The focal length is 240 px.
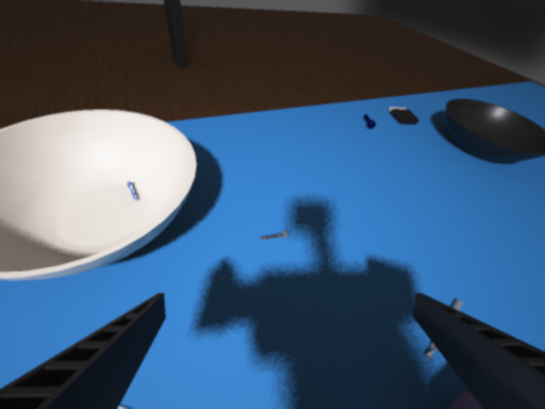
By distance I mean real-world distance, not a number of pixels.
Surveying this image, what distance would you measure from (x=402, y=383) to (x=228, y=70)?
8.164 ft

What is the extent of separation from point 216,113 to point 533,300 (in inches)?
69.81

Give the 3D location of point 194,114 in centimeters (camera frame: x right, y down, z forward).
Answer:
(-53.3, -61.3, 165.9)

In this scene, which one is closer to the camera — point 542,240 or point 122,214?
point 122,214

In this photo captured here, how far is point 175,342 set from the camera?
0.475 feet

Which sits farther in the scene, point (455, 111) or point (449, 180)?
point (455, 111)

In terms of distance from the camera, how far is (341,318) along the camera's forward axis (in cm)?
16.5

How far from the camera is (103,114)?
20.7cm

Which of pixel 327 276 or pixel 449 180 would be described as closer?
pixel 327 276

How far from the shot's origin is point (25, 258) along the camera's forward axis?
151mm

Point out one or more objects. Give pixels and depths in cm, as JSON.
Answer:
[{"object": "bolt", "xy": [276, 235], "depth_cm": 19.8}, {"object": "bowl", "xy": [86, 190], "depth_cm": 20.6}, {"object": "plug", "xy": [403, 116], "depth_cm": 35.8}]

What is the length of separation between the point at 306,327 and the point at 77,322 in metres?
0.14

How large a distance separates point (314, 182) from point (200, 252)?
133 millimetres

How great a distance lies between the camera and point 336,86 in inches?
88.96

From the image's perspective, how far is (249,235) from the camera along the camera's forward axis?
200 mm

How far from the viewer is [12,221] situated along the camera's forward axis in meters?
0.17

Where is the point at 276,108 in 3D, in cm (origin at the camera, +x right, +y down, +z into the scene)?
(2.8, -73.4, 185.5)

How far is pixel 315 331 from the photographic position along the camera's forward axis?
0.519 feet
